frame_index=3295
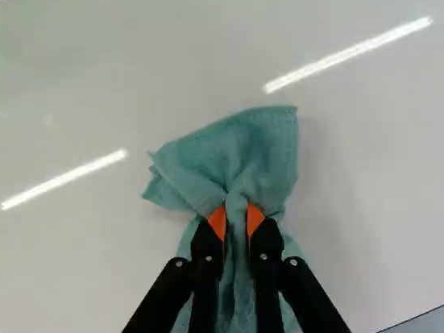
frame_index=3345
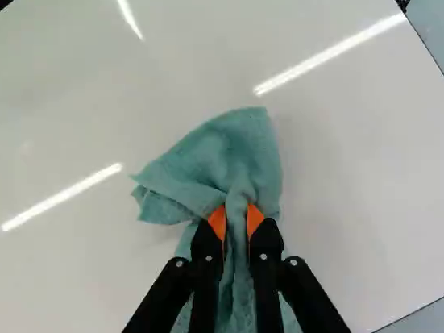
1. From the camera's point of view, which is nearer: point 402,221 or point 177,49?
Pretty sure it's point 402,221.
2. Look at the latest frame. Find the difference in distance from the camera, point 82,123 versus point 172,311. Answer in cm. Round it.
Around 15 centimeters deeper.
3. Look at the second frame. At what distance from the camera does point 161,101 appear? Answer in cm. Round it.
24 centimeters, roughly.
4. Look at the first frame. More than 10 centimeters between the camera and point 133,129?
Yes
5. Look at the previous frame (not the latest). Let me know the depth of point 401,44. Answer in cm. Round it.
The depth is 20 centimeters.
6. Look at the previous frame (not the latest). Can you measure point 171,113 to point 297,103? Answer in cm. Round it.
Roughly 14 centimeters in a straight line.
